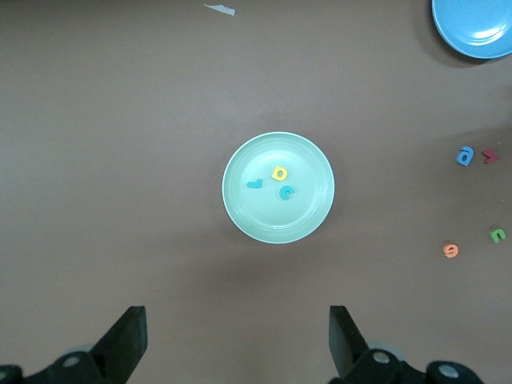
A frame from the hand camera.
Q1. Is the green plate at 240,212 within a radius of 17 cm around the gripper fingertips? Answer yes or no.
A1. No

